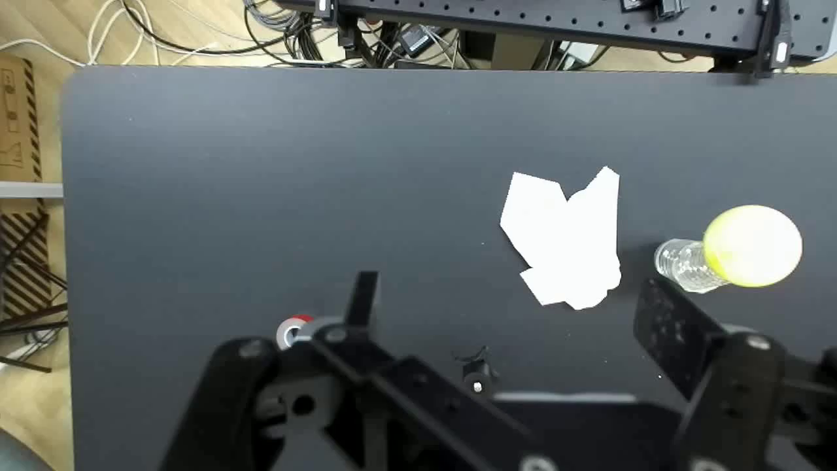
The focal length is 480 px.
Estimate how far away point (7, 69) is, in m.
1.461
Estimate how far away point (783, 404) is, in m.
0.112
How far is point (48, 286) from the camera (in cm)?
150.2
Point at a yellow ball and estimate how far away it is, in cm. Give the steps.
Position in the image: (751, 237)
Edges: (752, 205), (752, 286)
Size in pixels = 286 - 205 = 81 px
Actual size ≈ 7.1 cm
Depth = focal length · actual size / size in pixels = 480 · 7.1 / 81 = 42.1 cm
